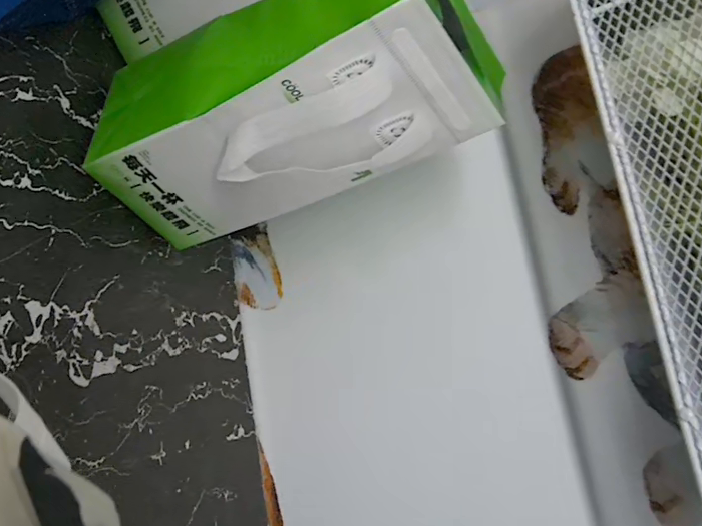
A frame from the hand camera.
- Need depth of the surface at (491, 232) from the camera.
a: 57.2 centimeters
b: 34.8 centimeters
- a
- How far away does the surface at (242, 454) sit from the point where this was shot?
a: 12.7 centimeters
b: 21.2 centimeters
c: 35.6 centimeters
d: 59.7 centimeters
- d
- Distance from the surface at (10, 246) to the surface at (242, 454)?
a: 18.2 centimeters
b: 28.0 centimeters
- b
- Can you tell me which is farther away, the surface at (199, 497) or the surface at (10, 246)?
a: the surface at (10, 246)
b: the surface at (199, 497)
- b
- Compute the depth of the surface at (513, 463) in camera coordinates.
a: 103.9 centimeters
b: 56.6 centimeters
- b
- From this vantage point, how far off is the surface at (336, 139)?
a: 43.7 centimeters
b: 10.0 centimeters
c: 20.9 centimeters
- a
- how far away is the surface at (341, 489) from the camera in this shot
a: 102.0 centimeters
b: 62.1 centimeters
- b
